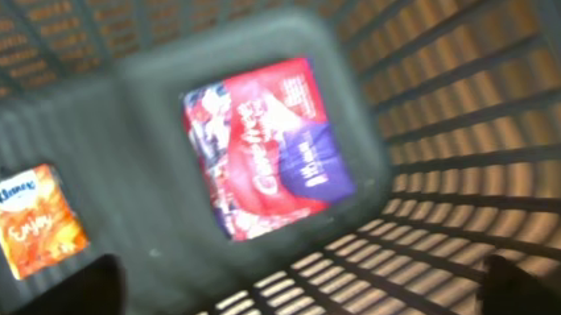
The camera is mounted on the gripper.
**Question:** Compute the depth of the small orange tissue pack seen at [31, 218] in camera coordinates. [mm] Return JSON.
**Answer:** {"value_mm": 344}

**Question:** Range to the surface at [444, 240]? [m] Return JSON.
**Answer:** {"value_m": 0.312}

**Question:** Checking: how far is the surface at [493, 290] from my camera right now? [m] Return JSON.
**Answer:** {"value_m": 0.086}

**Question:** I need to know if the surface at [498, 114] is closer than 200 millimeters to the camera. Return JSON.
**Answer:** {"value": false}

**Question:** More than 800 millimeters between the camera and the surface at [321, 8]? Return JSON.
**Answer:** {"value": false}

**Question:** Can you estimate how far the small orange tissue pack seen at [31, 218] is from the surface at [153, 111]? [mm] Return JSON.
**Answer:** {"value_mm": 130}

